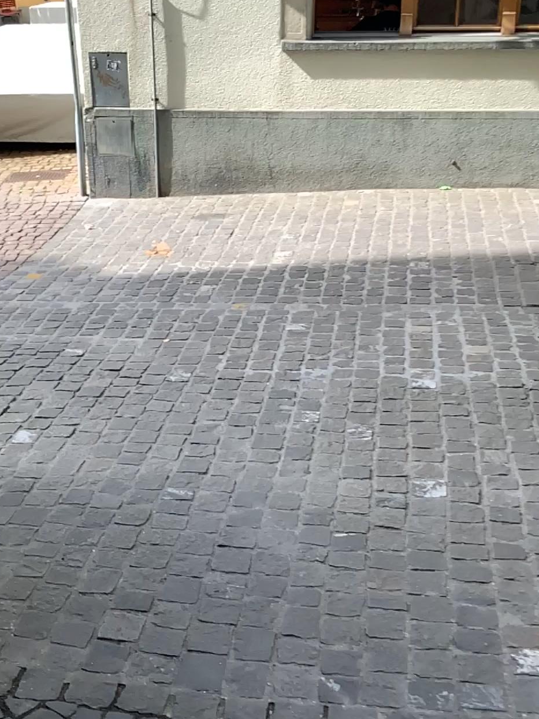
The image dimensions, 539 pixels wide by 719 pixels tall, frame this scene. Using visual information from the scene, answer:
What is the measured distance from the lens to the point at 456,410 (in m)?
3.61

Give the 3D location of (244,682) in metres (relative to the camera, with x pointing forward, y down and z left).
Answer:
(2.20, 0.76, 0.06)

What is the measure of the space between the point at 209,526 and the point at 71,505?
46 centimetres

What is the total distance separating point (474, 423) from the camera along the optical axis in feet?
11.5

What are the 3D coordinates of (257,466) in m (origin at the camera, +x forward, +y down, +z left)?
(3.21, 0.37, 0.04)

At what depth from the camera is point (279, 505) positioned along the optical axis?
297 cm

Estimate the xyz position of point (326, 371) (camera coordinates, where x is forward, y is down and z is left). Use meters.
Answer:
(4.00, 0.05, -0.25)

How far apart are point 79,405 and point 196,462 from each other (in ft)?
2.25

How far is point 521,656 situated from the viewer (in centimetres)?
228

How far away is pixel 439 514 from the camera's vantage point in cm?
290

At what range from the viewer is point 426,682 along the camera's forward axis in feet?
7.23

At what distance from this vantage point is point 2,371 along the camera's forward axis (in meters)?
4.03

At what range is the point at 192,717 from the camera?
209cm

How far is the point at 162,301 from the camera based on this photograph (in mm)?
4882
